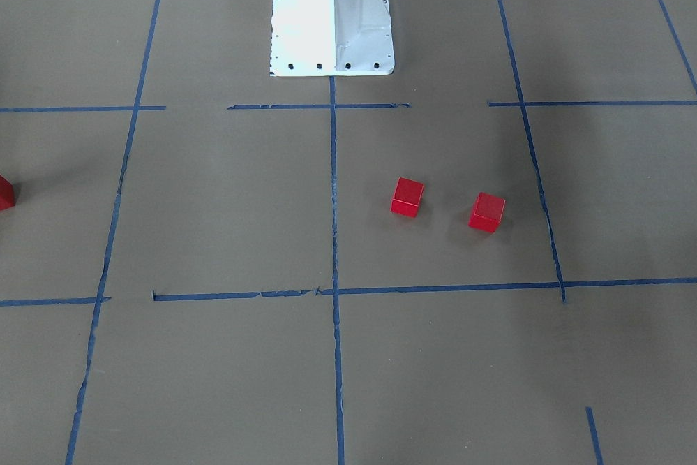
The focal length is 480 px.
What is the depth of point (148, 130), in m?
0.96
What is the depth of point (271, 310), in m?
0.82
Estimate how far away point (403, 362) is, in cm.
79.1
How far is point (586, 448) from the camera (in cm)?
74.6
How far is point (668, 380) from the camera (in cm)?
79.7
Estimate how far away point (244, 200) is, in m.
0.90
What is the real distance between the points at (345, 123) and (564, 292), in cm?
52.7
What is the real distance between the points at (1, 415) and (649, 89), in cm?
136.2
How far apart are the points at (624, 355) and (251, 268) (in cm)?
65.4
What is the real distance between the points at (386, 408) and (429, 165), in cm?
46.2
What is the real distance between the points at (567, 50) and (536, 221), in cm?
44.5
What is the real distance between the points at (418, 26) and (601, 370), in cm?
81.2
